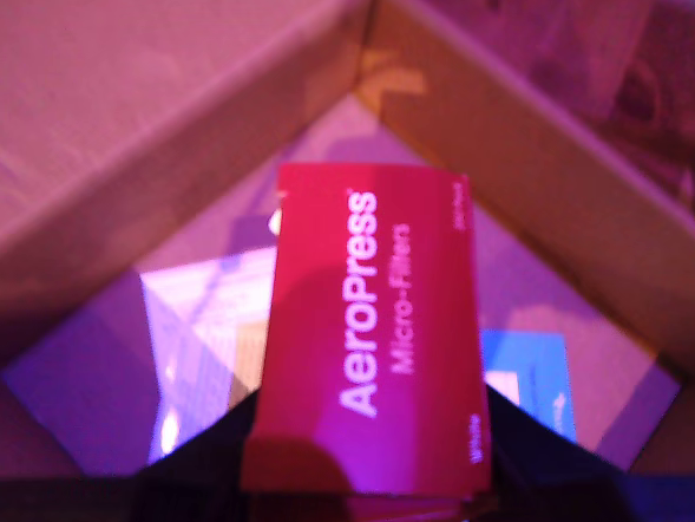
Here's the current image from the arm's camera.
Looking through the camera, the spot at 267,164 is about twenty-three centimetres away.
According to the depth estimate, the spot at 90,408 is nineteen centimetres from the camera.
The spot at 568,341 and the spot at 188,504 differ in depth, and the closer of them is the spot at 188,504.
